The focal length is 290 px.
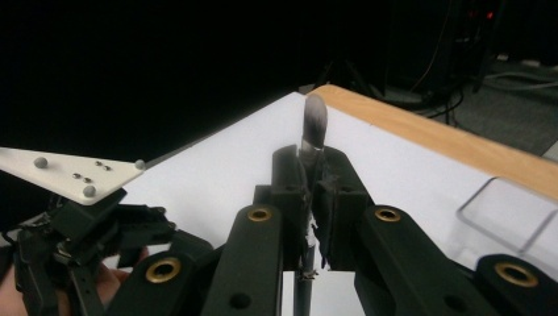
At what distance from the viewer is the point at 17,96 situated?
745 millimetres

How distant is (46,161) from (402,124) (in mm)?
494

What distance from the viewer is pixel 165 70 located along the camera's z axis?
0.98 metres

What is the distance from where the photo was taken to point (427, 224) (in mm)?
325

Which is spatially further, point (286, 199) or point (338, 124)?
point (338, 124)

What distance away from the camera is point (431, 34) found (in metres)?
1.31

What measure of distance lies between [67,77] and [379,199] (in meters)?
0.89

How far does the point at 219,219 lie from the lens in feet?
1.24

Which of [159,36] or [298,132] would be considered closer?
[298,132]

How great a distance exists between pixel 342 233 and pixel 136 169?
19.6 cm

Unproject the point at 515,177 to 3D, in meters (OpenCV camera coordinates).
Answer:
(0.319, 0.026, 0.382)

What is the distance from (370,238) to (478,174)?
1.275 ft

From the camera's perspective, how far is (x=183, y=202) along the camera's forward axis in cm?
41.1

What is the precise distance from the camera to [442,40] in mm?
1320

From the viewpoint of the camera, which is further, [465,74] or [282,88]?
[465,74]

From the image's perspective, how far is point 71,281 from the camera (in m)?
0.19

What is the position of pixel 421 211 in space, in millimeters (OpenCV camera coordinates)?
(171, 64, 340)

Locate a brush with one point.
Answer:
(315,121)
